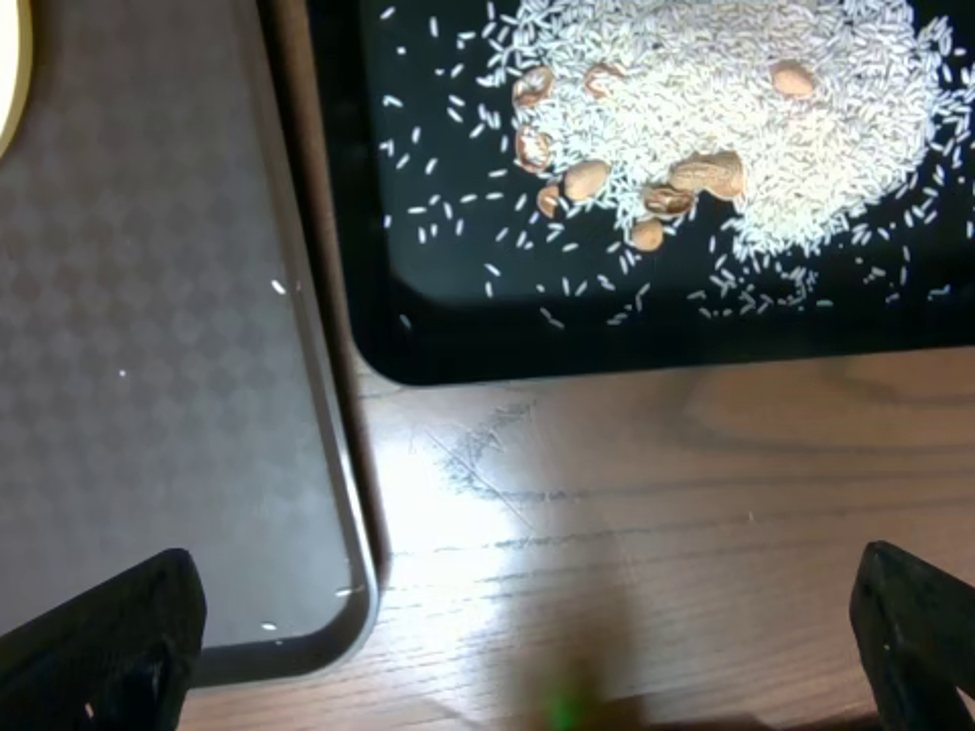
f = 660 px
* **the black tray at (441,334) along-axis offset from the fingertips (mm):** 188
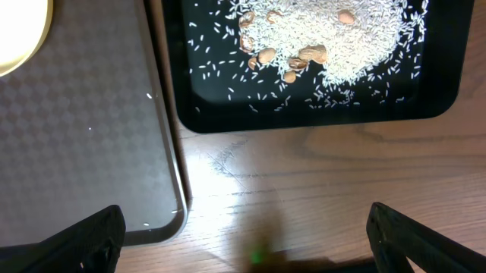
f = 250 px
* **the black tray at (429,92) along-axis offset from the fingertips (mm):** 190
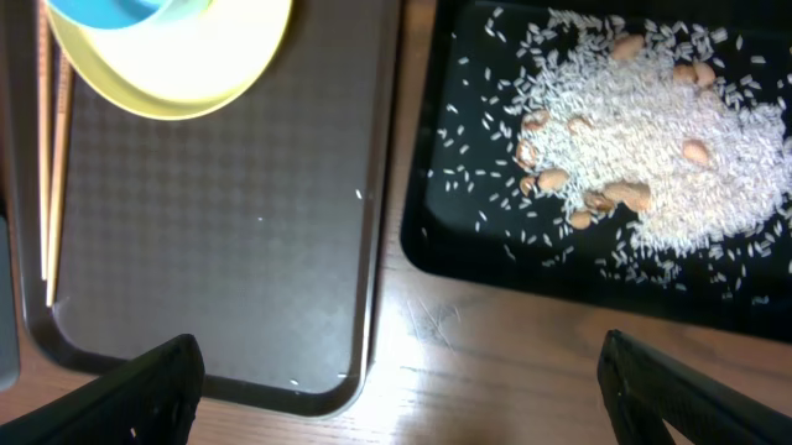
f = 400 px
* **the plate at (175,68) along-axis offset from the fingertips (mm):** 242
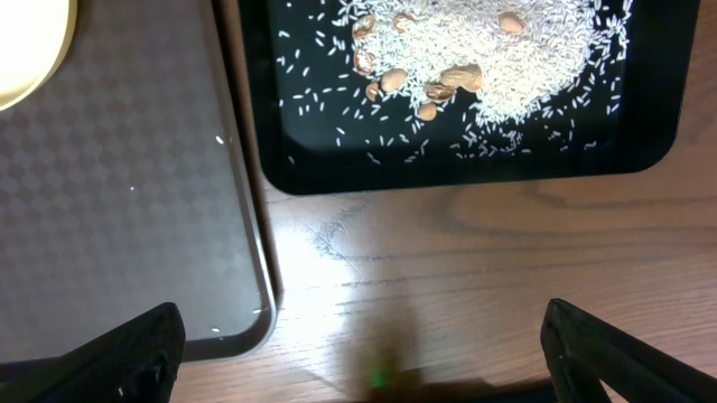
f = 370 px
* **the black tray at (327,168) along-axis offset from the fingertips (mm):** 189
